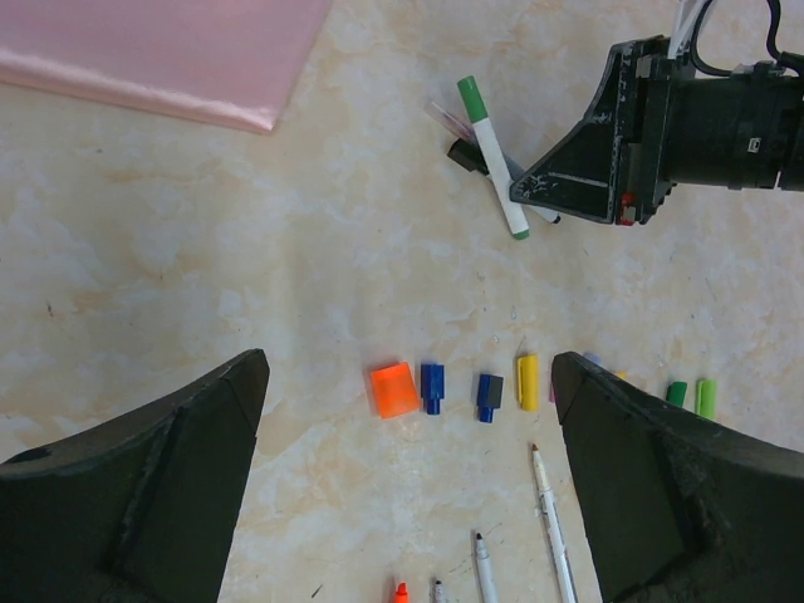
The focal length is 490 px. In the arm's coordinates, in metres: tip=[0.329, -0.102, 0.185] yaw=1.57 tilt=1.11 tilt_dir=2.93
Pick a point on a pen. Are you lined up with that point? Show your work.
Pen: pixel (545, 493)
Going straight down, the gripper lands at: (311, 384)
Gap right in the image ~ 0.171 m
Gap up in the image ~ -0.077 m
Image right, in the arm's axes = (cos(yaw), sin(yaw)) = (cos(1.57), sin(1.57)) = (0.001, 1.000)
Image up, in the arm's axes = (-sin(yaw), cos(yaw)) = (-1.000, 0.001)
Move = gap right * image right + gap up * image up = 0.171 * (0.001, 1.000) + (-0.077) * (-1.000, 0.001) = (0.077, 0.171) m
Target = tip + move = (0.329, -0.102) + (0.077, 0.171) = (0.406, 0.069) m
Distance to move = sqrt(0.077**2 + 0.171**2) = 0.188 m
Lined up (within 0.02 m)? 0.188 >= 0.02, so no
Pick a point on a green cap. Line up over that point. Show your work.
Green cap: pixel (475, 109)
Going straight down, the gripper lands at: (311, 384)
Gap right in the image ~ 0.101 m
Gap up in the image ~ 0.189 m
Image right, in the arm's axes = (cos(yaw), sin(yaw)) = (cos(1.57), sin(1.57)) = (0.001, 1.000)
Image up, in the arm's axes = (-sin(yaw), cos(yaw)) = (-1.000, 0.001)
Move = gap right * image right + gap up * image up = 0.101 * (0.001, 1.000) + 0.189 * (-1.000, 0.001) = (-0.189, 0.101) m
Target = tip + move = (0.329, -0.102) + (-0.189, 0.101) = (0.140, -0.001) m
Distance to move = sqrt((-0.189)**2 + 0.101**2) = 0.214 m
Lined up already (within 0.02 m)? 0.214 >= 0.02, so no
